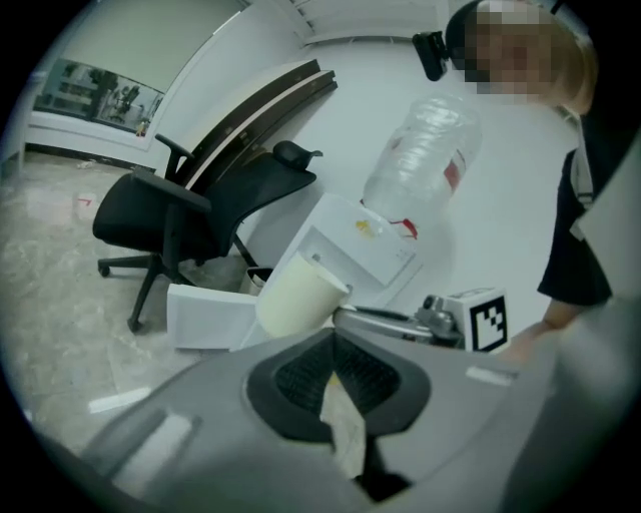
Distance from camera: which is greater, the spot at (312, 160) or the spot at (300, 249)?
the spot at (312, 160)

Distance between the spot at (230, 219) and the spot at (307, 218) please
38.6 cm

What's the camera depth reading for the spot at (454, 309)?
18.5 cm

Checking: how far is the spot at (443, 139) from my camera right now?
27.6 cm

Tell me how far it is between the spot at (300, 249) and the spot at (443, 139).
49.1 cm

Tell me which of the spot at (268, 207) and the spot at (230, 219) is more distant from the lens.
the spot at (268, 207)

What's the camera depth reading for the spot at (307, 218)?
38.0 cm

